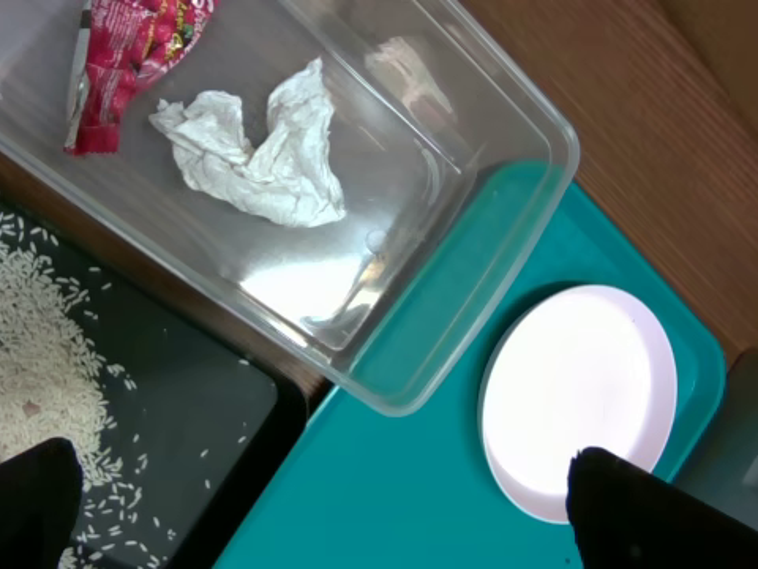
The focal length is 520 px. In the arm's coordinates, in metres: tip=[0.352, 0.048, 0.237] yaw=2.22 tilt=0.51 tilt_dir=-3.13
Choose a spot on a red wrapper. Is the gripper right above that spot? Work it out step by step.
Red wrapper: pixel (141, 33)
Going straight down, the gripper lands at: (205, 318)
Offset right in the picture ≈ -0.037 m
Offset up in the picture ≈ 0.160 m
Picture right, in the arm's axes = (cos(yaw), sin(yaw)) = (cos(2.22), sin(2.22)) = (-0.605, 0.797)
Picture up, in the arm's axes = (-sin(yaw), cos(yaw)) = (-0.797, -0.605)
Move = offset right · picture right + offset up · picture up = -0.037 · (-0.605, 0.797) + 0.160 · (-0.797, -0.605) = (-0.105, -0.126) m
Target = tip + move = (0.352, 0.048) + (-0.105, -0.126) = (0.247, -0.078) m
Length of the move = √((-0.105)² + (-0.126)²) = 0.164 m
Lined up (within 0.02 m)? 0.164 ≥ 0.02, so no
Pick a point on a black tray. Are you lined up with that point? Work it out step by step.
Black tray: pixel (207, 402)
Going straight down, the gripper lands at: (205, 318)
Offset right in the picture ≈ 0.001 m
Offset up in the picture ≈ -0.053 m
Picture right, in the arm's axes = (cos(yaw), sin(yaw)) = (cos(2.22), sin(2.22)) = (-0.605, 0.797)
Picture up, in the arm's axes = (-sin(yaw), cos(yaw)) = (-0.797, -0.605)
Move = offset right · picture right + offset up · picture up = 0.001 · (-0.605, 0.797) + (-0.053) · (-0.797, -0.605) = (0.042, 0.033) m
Target = tip + move = (0.352, 0.048) + (0.042, 0.033) = (0.394, 0.081) m
Length of the move = √(0.042² + 0.033²) = 0.053 m
Lined up (within 0.02 m)? 0.053 ≥ 0.02, so no
